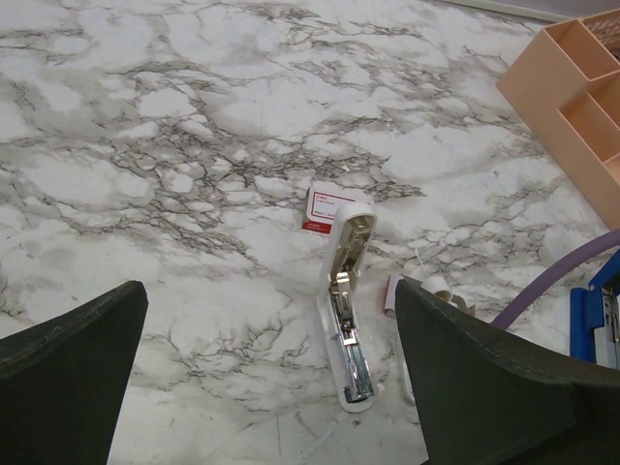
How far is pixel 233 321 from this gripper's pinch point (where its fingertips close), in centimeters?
22.3

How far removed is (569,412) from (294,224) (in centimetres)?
35.5

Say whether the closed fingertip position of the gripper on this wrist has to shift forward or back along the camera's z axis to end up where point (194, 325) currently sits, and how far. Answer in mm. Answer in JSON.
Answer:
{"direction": "forward", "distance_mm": 200}

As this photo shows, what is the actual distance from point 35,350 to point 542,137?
587 mm

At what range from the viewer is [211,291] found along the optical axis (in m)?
0.364

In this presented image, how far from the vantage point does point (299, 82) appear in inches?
19.29

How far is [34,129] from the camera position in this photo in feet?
1.273

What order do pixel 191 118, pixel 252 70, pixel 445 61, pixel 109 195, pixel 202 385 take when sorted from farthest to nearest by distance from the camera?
pixel 445 61 → pixel 252 70 → pixel 191 118 → pixel 109 195 → pixel 202 385

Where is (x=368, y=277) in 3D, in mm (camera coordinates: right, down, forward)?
(56, 43, 405)

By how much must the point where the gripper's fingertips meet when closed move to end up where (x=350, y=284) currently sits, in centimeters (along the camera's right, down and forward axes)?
(4.8, 2.3, 20.7)

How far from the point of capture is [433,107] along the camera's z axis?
0.523 meters

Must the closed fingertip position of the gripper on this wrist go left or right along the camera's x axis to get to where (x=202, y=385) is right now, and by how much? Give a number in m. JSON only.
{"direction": "left", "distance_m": 0.072}

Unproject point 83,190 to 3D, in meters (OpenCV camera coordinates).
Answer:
(-0.208, -0.039, 0.375)

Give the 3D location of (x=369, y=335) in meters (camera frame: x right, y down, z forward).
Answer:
(0.053, 0.093, 0.381)

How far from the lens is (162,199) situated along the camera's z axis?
389mm

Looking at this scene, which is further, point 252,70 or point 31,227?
point 252,70

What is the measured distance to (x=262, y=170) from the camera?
0.428 meters

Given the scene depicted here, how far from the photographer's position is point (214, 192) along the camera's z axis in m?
0.405

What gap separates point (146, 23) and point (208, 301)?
1.108 feet

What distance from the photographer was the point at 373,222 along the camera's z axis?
307 mm

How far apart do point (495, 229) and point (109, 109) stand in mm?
425

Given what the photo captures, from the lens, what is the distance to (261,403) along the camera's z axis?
1.101ft

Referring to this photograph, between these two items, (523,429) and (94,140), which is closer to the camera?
(523,429)

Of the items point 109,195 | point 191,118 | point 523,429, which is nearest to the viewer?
point 523,429

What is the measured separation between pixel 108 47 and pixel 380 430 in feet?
1.548

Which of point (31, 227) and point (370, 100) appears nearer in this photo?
point (31, 227)

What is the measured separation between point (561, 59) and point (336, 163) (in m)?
0.281
